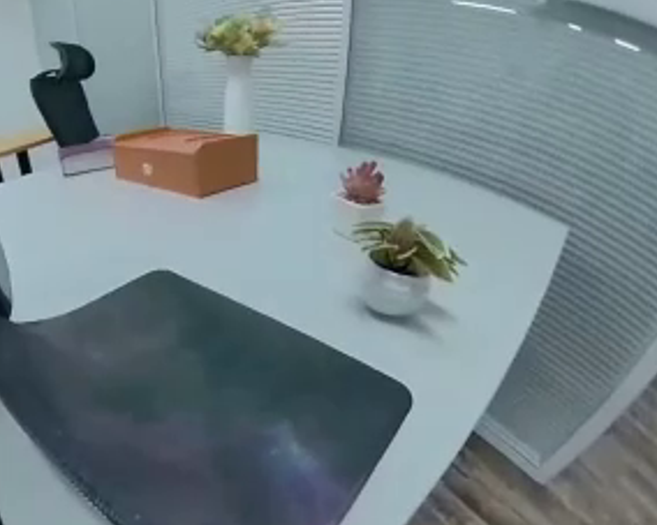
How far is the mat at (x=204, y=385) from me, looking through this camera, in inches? 8 in or so.
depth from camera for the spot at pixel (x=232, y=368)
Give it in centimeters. 22 cm from the camera.
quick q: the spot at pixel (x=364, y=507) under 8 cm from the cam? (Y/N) N
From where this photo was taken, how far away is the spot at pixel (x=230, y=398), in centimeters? 20 cm.
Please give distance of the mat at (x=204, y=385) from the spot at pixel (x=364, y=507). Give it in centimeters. Somewhere around 12 cm.
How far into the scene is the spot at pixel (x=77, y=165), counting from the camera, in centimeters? That's 66 cm.
